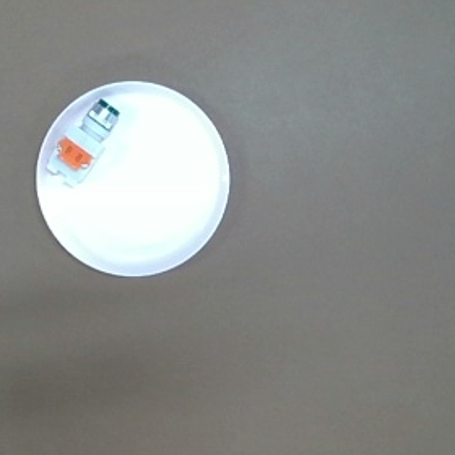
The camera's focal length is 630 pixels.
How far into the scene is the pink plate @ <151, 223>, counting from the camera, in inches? 24.4 inches
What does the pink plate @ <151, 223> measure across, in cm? 18.6 centimeters
